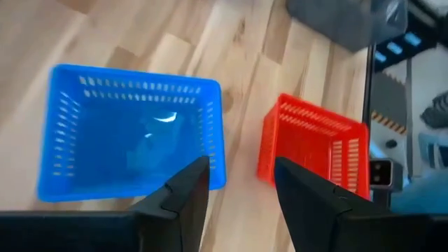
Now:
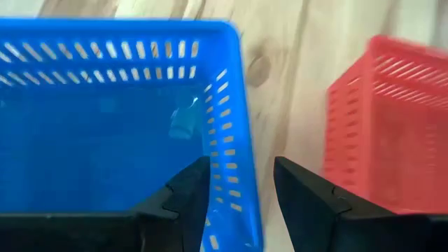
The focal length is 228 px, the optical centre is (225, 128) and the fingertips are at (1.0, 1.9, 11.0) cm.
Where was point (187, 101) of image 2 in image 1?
[187, 115]
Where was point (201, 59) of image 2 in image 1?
[197, 95]
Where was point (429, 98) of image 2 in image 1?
[312, 126]
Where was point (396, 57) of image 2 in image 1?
[292, 104]
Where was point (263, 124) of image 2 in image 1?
[227, 134]
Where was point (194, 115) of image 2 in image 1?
[189, 123]
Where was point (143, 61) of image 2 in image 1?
[164, 92]
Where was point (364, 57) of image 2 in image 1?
[276, 103]
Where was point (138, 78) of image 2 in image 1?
[158, 100]
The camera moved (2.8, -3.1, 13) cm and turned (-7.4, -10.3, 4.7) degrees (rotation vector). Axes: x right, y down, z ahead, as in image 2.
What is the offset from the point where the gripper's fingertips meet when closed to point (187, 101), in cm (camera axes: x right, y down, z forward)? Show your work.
Match in image 1: (187, 115)
Lens distortion: small
Without the rotation = (187, 115) rotated by (7.4, 10.3, -4.7) degrees = (226, 87)
Shift in x = 226 - 187 = 39 px
Pixels from centre = 226 - 225 = 1 px
Depth = (focal length * move right - pixels from centre * move ahead) / shift = (228 * 2.8 - 1 * 13) / 39 = (638.4 - 13) / 39 = 625.4 / 39 = 16.0 cm
Right of the camera = (x - centre x) * depth / focal length = (187 - 225) * 16.0 / 228 = -2.7 cm
Down from the camera = (y - centre y) * depth / focal length = (101 - 128) * 16.0 / 228 = -1.9 cm
From the fingertips = (right, down, depth) - fingertips = (-2.7, -1.9, 16.0) - (1.0, 1.9, 11.0) = (-3.7, -3.8, 5.0) cm
Is that point where the fingertips would close? no
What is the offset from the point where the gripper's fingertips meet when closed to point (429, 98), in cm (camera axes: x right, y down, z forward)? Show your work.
Match in image 1: (312, 126)
Lens distortion: small
Without the rotation = (312, 126) rotated by (7.4, 10.3, -4.7) degrees = (363, 85)
Shift in x = 363 - 429 = -66 px
Pixels from centre = 363 - 225 = 138 px
Depth = (focal length * move right - pixels from centre * move ahead) / shift = (228 * 2.8 - 138 * 13) / (-66) = (638.4 - 1794) / (-66) = -1155.6 / (-66) = 17.5 cm
Right of the camera ≈ 15.9 cm
Down from the camera ≈ -2.3 cm
From the fingertips = (right, down, depth) - fingertips = (15.9, -2.3, 17.5) - (1.0, 1.9, 11.0) = (14.9, -4.2, 6.5) cm
Is that point where the fingertips would close? no
